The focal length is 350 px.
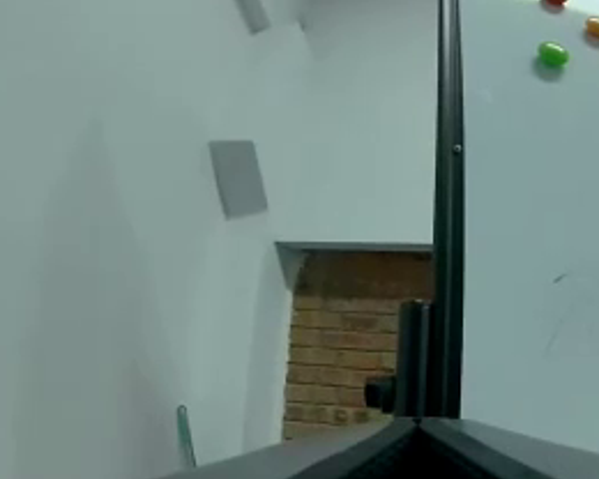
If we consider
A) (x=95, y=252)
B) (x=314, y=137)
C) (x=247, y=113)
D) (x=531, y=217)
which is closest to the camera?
(x=531, y=217)

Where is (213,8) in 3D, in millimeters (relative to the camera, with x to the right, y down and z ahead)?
(-279, -650, 934)

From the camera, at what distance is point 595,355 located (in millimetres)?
151

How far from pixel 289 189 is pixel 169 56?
497 millimetres

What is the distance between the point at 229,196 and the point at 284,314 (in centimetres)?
38.2

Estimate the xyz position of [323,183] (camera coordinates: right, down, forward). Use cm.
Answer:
(7.0, -17.3, 107.2)

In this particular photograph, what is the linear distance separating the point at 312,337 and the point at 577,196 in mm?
942

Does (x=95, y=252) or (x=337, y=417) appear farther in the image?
(x=337, y=417)

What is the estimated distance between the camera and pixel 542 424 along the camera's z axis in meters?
0.150

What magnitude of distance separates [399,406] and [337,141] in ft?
3.358

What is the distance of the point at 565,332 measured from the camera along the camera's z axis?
162mm

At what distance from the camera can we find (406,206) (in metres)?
0.965

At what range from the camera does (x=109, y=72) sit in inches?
26.09

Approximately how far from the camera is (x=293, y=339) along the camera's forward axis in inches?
42.11

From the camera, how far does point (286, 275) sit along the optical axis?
3.575ft

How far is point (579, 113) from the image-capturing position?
0.663ft

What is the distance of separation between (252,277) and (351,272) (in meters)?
0.306

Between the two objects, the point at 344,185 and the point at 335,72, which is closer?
the point at 344,185

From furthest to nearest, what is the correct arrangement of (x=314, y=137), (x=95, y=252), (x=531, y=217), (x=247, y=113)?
(x=314, y=137)
(x=247, y=113)
(x=95, y=252)
(x=531, y=217)

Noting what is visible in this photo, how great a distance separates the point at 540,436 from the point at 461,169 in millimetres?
179

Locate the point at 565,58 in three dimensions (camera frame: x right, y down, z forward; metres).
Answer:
(0.210, -0.159, 0.215)

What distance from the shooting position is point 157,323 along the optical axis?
2.636ft
